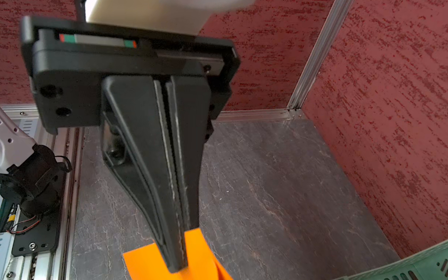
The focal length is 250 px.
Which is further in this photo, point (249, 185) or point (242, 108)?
point (242, 108)

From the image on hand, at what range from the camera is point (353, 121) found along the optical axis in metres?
0.725

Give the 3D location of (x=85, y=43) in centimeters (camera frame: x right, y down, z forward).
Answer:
(-5.6, -3.6, 10.2)

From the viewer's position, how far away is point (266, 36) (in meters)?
0.744

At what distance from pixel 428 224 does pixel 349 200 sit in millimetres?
165

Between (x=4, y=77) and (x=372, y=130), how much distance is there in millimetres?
945

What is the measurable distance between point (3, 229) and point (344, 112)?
2.846 ft

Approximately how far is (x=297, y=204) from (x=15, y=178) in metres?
0.579

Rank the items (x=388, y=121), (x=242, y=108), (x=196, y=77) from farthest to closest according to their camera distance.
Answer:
(x=242, y=108)
(x=388, y=121)
(x=196, y=77)

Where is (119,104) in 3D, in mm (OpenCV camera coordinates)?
(-43, -13, 100)

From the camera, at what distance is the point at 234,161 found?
0.678 m

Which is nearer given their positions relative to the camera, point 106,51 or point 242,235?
point 106,51

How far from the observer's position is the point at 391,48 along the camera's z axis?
61.6 centimetres

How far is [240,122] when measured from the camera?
31.18 inches

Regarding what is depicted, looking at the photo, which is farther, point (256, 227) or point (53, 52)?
point (256, 227)

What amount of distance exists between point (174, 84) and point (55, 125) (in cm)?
6.6

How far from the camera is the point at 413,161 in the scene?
0.574 meters

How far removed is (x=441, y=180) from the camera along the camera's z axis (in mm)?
521

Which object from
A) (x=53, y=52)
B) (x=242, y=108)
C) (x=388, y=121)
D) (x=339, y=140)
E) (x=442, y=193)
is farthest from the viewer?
(x=242, y=108)

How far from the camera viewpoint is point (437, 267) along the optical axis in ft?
1.683

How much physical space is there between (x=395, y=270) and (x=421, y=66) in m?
0.415

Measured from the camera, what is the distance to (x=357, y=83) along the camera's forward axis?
70.9cm

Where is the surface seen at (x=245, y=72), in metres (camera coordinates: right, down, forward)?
(0.068, -0.195, 0.805)
